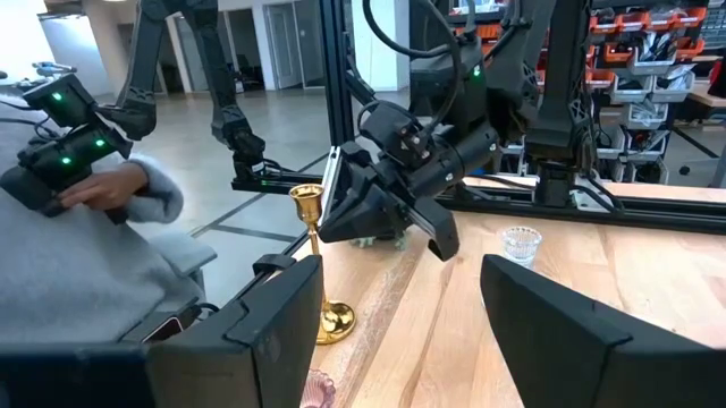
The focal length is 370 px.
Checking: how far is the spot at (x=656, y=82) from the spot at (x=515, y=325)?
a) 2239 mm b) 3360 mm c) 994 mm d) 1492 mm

a

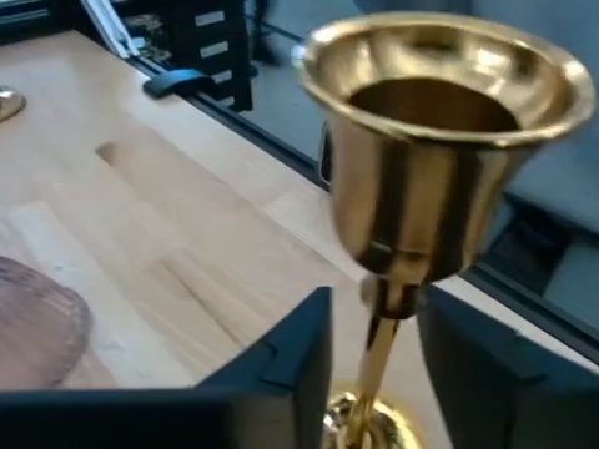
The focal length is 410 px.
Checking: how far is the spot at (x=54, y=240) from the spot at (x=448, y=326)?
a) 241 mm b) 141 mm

a

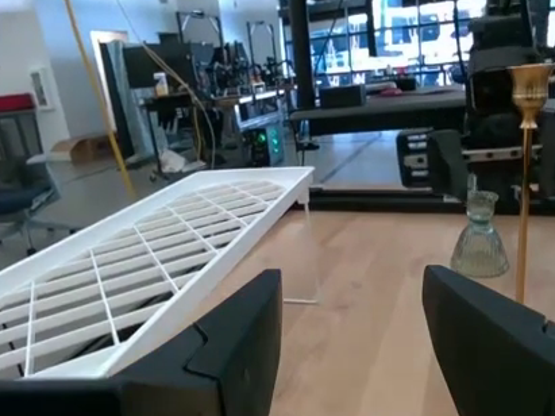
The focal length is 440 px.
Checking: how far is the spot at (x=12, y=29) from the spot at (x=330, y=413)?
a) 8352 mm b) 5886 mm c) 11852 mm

b

